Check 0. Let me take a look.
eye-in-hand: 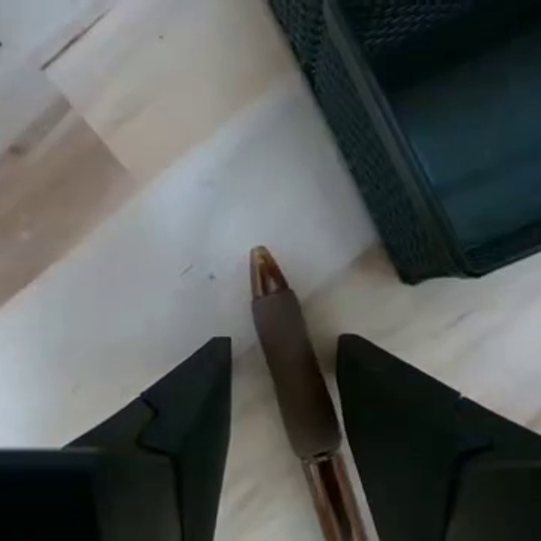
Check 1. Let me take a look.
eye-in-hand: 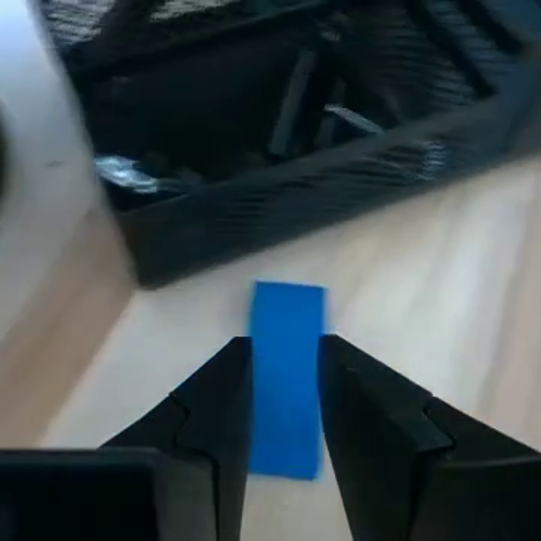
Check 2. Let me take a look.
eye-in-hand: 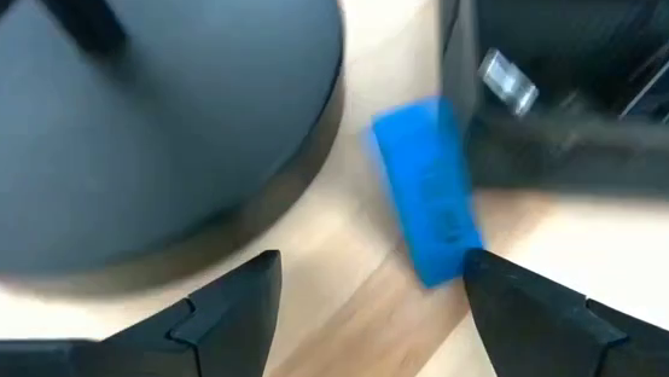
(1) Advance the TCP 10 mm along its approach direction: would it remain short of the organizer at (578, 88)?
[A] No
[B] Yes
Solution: [B] Yes
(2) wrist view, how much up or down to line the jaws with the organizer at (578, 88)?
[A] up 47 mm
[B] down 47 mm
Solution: [A] up 47 mm
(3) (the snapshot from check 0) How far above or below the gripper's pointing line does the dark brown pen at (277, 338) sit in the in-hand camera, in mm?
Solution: Up 8 mm.
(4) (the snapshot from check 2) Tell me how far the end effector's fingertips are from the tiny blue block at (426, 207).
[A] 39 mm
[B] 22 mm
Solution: [B] 22 mm
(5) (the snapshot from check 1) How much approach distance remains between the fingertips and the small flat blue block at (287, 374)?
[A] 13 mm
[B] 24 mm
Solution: [A] 13 mm
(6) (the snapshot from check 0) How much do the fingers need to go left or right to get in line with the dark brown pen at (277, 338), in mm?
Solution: Left 3 mm.
